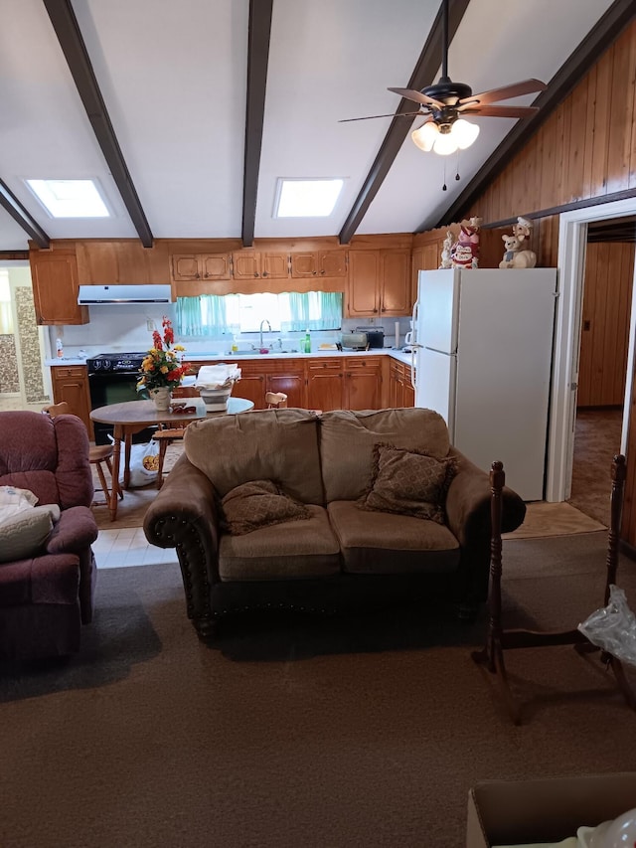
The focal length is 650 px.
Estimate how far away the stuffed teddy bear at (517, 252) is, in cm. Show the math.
Endpoints: (499, 263), (536, 263)
Real size ~ 27.1 cm
Apparent size = 536 - 499 = 37 px
Distance = focal length * real size / apparent size = 650 * 27.1 / 37 = 476.1 cm
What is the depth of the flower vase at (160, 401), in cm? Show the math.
Endpoints: (160, 387), (160, 412)
Real size ~ 18.7 cm
Apparent size = 412 - 387 = 25 px
Distance = focal length * real size / apparent size = 650 * 18.7 / 25 = 486.2 cm
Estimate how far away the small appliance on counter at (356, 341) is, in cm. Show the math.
Endpoints: (340, 342), (368, 342)
Real size ~ 32.5 cm
Apparent size = 368 - 340 = 28 px
Distance = focal length * real size / apparent size = 650 * 32.5 / 28 = 754.5 cm
